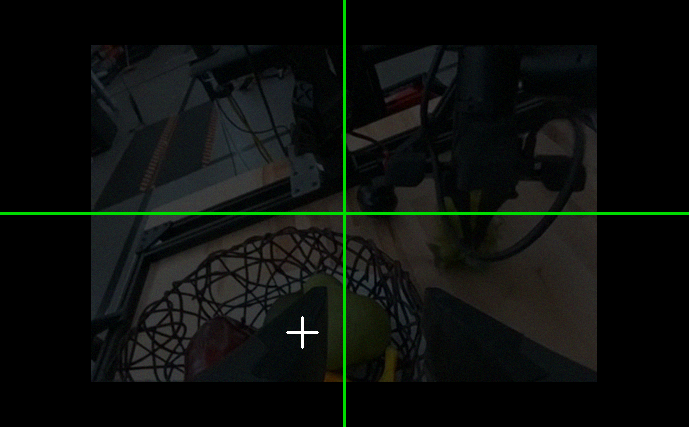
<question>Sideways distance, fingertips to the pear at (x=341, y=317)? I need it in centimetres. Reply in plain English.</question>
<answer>Relative to the jaws, the side-to-side position of the pear at (x=341, y=317) is 1.1 centimeters left.</answer>
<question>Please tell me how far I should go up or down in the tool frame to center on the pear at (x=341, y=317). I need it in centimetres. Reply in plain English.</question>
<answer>In gripper coordinates, the vertical delta from the gripper's pointing axis to the pear at (x=341, y=317) is 12.1 centimeters down.</answer>
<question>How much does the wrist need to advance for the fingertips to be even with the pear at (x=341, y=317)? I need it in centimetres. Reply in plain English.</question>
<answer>In the gripper's forward direction, the gap from the tips to the pear at (x=341, y=317) measures 18.8 centimeters.</answer>
